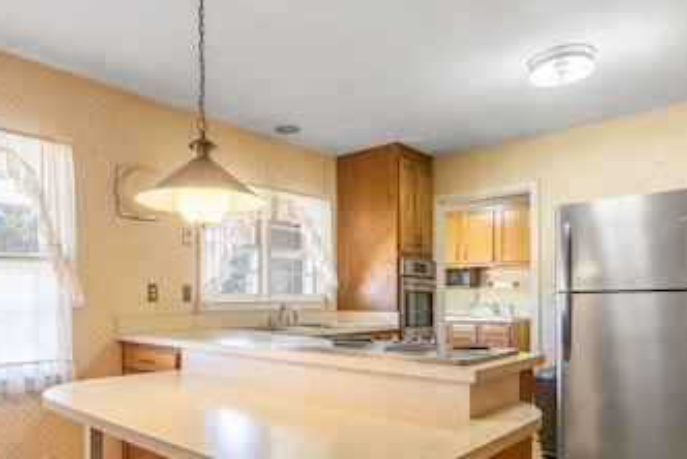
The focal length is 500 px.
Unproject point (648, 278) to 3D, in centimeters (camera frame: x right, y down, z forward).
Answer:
(165, 31, 306)

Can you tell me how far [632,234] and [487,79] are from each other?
1.21 meters

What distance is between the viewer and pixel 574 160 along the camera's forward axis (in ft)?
13.5

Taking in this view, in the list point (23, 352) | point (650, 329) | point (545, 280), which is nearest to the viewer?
point (23, 352)

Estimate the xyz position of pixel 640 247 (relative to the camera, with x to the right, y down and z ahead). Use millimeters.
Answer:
(1618, 144, 3111)

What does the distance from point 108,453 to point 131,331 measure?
2.45ft

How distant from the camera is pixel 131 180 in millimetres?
2972

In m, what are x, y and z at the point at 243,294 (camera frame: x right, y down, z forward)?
(-0.80, 0.52, 3.73)

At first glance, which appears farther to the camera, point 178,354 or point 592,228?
point 592,228

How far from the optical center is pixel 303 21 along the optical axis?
247cm

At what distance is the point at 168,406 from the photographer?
1.50m

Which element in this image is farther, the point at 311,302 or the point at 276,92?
the point at 311,302

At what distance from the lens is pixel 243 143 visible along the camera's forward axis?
12.6 ft

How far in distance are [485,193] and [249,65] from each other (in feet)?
7.88

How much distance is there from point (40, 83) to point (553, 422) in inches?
150

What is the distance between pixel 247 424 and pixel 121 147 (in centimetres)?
227

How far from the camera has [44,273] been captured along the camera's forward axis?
8.21 feet

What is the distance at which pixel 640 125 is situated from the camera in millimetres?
3894

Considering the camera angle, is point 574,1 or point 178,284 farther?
point 178,284

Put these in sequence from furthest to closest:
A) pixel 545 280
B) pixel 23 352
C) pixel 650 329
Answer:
1. pixel 545 280
2. pixel 650 329
3. pixel 23 352

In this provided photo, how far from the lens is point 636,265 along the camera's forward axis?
3107mm

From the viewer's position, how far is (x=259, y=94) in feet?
10.7

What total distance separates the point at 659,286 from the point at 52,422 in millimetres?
3443
